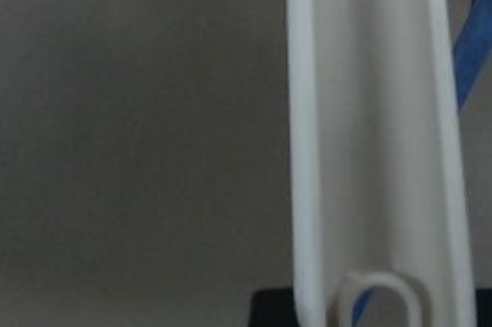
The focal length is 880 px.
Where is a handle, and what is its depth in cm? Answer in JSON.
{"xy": [377, 176], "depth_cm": 15.4}
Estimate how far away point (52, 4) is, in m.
0.243
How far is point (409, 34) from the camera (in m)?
0.159
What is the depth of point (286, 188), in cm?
24.6
